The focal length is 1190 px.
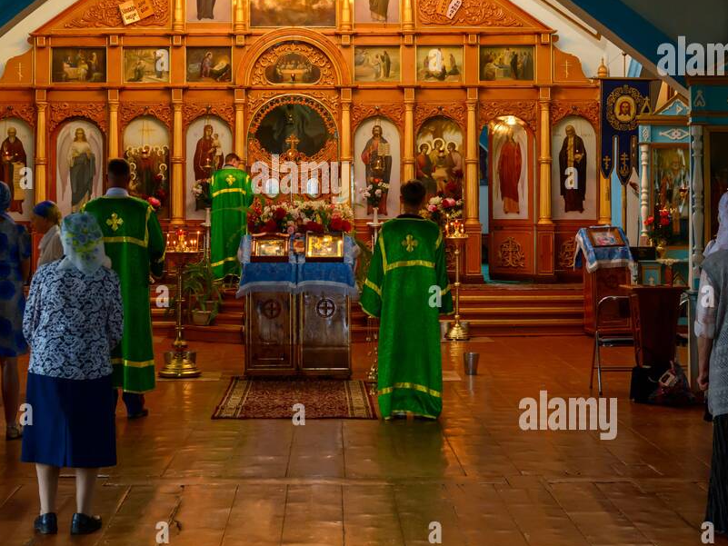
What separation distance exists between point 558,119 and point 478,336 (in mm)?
5328

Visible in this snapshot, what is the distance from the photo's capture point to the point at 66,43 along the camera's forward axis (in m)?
18.7

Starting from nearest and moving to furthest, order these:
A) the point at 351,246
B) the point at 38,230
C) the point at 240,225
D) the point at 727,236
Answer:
the point at 727,236 < the point at 38,230 < the point at 351,246 < the point at 240,225

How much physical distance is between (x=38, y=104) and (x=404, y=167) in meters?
5.90

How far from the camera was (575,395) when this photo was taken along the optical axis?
1004 centimetres

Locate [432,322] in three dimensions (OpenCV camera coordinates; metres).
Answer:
(0.49, 0.36, 8.67)

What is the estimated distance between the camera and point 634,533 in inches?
221

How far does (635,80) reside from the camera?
1623cm

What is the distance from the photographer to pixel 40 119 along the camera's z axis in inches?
732

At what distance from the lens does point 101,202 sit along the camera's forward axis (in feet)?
28.1

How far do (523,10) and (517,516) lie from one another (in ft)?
46.8

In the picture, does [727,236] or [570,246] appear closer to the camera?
[727,236]

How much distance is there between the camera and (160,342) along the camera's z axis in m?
14.3

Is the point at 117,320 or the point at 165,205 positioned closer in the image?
the point at 117,320

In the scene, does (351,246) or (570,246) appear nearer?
(351,246)

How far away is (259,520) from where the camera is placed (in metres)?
5.77

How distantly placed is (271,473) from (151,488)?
73cm

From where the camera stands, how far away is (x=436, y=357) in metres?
8.68

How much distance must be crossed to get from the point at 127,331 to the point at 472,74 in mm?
11452

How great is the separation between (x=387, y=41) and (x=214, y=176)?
4102 millimetres

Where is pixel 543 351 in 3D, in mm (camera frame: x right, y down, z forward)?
(1999, 867, 13466)

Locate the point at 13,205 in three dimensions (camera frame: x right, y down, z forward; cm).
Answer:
(-558, -106, 1868)

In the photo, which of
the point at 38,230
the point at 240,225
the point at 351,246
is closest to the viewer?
the point at 38,230
